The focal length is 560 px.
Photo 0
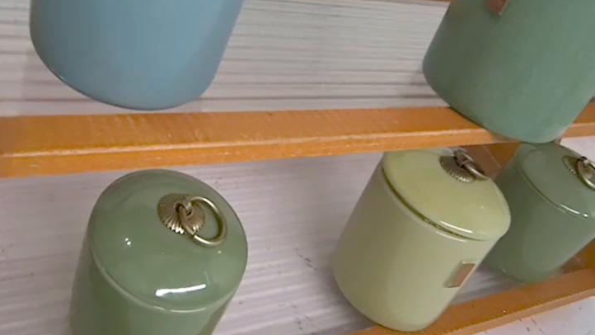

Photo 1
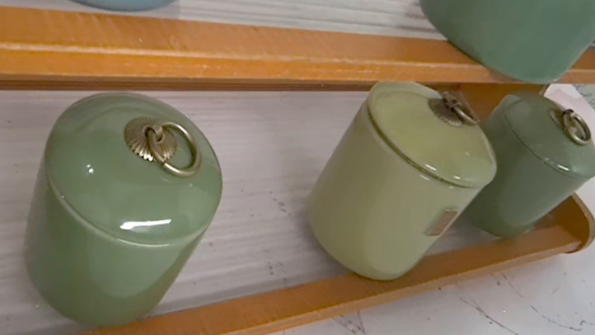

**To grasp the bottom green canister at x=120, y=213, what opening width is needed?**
6.8 cm

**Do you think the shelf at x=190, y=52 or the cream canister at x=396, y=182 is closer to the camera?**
the shelf

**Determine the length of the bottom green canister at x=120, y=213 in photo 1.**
9.8 cm

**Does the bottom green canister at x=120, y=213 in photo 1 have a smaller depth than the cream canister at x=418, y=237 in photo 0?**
yep

